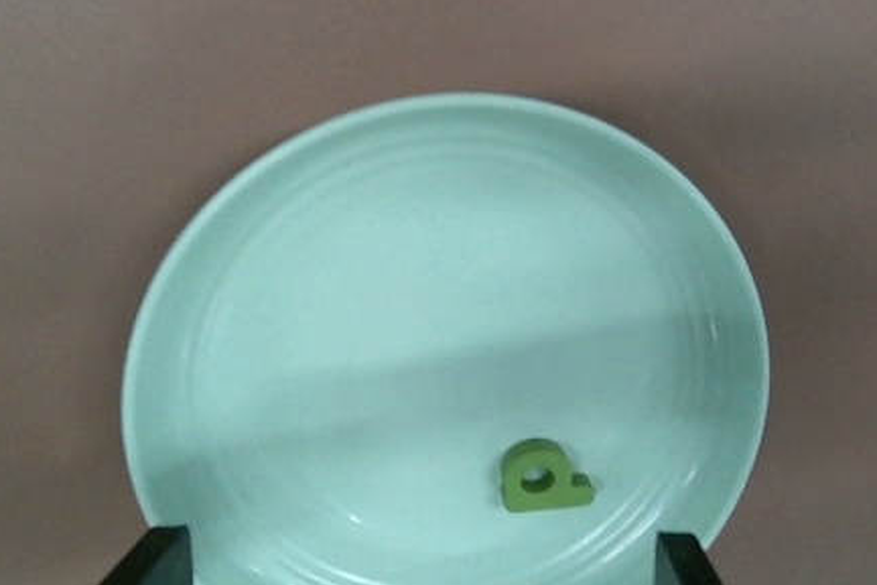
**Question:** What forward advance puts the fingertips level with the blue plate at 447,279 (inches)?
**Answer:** 3.6 inches.

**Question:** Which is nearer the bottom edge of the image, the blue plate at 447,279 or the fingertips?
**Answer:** The fingertips.

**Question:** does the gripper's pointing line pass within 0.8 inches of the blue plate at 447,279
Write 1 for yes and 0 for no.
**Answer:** 0

